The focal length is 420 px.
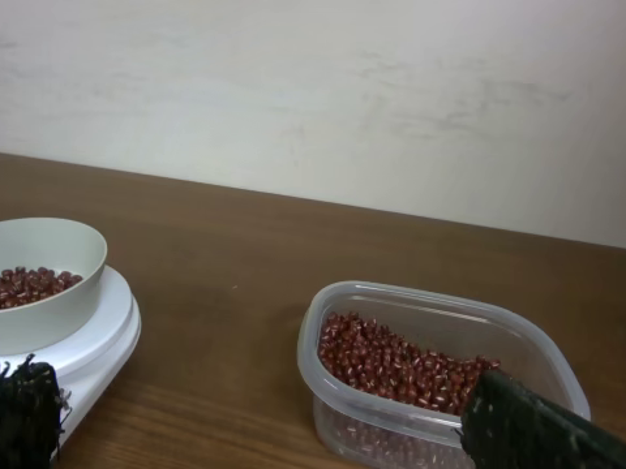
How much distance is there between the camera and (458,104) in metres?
0.560

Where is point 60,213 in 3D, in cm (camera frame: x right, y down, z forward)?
(-31.8, -2.7, 50.2)

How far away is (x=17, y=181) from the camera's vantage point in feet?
1.854

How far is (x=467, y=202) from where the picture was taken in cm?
61.8

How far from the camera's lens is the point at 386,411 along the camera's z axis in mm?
224

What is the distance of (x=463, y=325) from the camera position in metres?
0.316

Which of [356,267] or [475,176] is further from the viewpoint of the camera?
[475,176]

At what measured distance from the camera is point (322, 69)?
55.6 cm

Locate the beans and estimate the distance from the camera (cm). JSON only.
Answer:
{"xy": [5, 287], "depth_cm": 29.0}

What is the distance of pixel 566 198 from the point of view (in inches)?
23.69

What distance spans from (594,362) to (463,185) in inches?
10.95

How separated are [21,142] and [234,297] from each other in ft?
1.684

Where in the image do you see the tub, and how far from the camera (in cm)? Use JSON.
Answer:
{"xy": [377, 417], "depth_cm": 22.5}

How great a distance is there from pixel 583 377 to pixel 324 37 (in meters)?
0.456

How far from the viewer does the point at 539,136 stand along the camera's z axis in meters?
0.568

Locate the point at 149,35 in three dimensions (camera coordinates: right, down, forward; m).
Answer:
(-0.224, -0.272, 0.556)

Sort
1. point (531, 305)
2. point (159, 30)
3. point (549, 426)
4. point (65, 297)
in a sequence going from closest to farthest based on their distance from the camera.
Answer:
point (549, 426) → point (65, 297) → point (531, 305) → point (159, 30)

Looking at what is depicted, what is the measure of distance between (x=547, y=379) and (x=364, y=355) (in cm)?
11.0

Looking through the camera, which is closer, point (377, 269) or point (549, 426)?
point (549, 426)
